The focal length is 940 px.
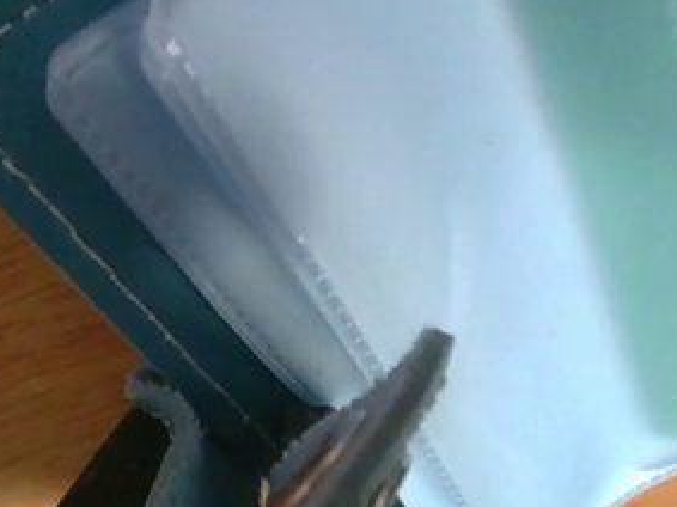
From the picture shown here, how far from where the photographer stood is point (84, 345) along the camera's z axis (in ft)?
0.283

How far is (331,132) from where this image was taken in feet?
0.234

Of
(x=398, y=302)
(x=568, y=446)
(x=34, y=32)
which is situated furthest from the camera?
(x=568, y=446)

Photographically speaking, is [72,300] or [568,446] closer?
[72,300]

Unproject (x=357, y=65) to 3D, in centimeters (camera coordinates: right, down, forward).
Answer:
(0.1, -1.4, 6.9)

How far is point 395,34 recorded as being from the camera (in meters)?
0.069

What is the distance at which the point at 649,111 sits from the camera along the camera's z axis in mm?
82

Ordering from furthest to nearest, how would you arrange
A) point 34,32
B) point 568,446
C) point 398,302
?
point 568,446 > point 398,302 > point 34,32

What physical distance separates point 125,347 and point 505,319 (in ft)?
0.118

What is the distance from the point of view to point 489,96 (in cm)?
7.6

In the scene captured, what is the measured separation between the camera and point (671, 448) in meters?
0.121

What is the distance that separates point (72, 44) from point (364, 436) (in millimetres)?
40

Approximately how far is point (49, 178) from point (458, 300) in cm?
3.8

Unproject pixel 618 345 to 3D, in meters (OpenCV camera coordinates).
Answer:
(0.029, 0.009, 0.105)

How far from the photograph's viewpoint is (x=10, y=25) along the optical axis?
2.47 inches

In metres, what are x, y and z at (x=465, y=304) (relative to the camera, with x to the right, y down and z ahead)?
(0.011, 0.004, 0.088)

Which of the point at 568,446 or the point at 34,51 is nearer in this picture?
the point at 34,51

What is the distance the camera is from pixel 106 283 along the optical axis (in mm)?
79

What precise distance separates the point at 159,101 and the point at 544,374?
53 millimetres

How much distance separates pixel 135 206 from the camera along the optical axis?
74mm

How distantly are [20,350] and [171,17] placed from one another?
38 mm
